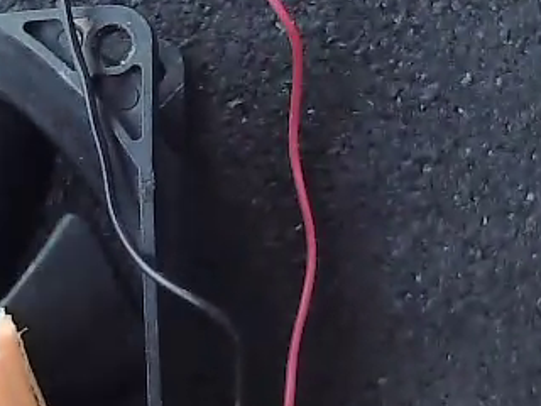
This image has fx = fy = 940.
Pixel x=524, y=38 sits 13.5 cm from the camera.
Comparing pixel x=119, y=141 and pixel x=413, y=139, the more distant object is pixel x=413, y=139.
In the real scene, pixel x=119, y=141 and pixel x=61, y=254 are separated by 1.8 cm, point to point.
